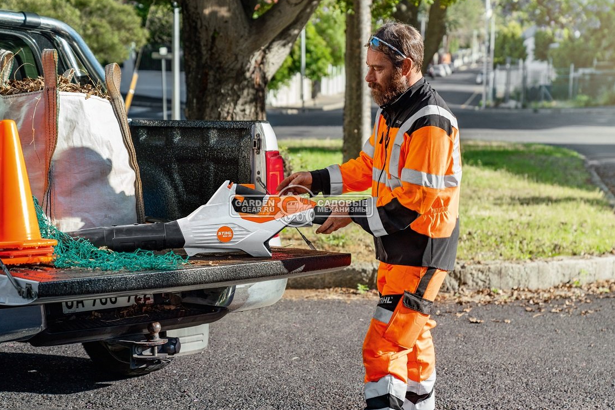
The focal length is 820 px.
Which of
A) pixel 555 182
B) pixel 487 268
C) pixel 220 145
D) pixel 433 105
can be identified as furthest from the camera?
pixel 555 182

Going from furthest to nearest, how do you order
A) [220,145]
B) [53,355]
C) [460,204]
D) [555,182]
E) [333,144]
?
[333,144] > [555,182] > [460,204] > [53,355] > [220,145]

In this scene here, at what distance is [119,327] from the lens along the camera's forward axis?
11.8ft

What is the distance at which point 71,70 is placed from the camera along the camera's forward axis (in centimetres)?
406

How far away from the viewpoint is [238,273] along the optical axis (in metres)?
3.47

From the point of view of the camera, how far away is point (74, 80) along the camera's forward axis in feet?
16.2

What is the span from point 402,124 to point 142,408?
1.97m

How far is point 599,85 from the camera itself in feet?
124

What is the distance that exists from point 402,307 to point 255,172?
106cm

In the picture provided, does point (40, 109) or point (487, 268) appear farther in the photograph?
point (487, 268)

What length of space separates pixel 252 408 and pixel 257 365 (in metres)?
0.70

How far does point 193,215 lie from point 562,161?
12.1 m

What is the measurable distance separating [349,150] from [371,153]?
8455mm

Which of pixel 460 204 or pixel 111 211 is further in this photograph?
pixel 460 204

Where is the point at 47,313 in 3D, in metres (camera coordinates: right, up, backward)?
(-1.09, -0.46, -3.44)

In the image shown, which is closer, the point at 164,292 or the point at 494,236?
the point at 164,292

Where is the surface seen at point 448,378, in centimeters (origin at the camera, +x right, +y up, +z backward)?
(80, -98, -467)

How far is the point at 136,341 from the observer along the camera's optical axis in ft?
12.0

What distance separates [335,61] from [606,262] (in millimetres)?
40010

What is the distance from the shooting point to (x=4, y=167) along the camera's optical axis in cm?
346

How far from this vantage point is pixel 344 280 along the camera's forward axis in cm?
678

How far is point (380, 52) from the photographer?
3.56m

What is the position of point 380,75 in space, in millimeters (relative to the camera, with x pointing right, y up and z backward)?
(319, 567, -3603)
